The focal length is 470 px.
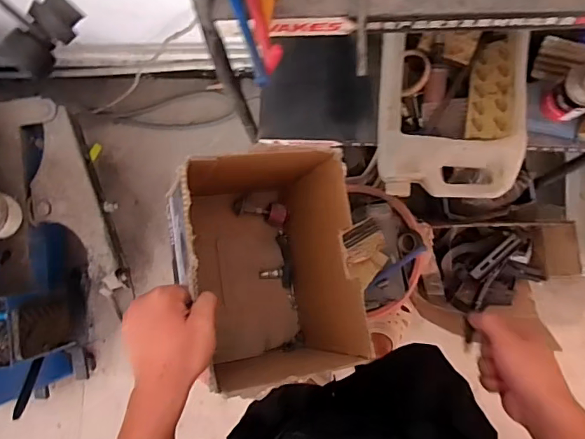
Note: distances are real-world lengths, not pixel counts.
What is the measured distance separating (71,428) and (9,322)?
569 mm

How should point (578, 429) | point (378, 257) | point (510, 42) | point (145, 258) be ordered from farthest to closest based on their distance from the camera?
point (145, 258) → point (378, 257) → point (510, 42) → point (578, 429)

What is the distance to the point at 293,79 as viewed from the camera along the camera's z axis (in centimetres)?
89.3

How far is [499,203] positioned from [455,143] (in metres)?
0.458

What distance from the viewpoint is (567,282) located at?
4.365 feet

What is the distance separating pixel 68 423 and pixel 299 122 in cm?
113.5

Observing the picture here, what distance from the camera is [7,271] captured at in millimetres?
1071

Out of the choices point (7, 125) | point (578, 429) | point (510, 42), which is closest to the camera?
point (578, 429)

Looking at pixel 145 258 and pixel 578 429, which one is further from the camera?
pixel 145 258

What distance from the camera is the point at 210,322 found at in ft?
1.442

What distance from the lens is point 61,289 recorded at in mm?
1193

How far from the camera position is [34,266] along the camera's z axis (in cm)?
108.9

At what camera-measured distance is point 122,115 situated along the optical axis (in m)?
1.421

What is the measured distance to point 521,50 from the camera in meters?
0.783

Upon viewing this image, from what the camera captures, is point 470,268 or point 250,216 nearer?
point 250,216

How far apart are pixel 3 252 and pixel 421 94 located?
0.977m

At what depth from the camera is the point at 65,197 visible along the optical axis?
1085 mm

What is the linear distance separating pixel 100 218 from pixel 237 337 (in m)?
0.606

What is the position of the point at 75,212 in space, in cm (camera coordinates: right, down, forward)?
(-52.5, -1.6, 108.9)

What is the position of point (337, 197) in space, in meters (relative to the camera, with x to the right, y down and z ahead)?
(0.052, -0.025, 0.563)

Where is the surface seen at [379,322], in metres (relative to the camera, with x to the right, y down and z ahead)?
(0.226, 0.275, 1.248)

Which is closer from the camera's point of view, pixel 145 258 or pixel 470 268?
pixel 470 268

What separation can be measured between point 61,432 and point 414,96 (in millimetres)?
1339
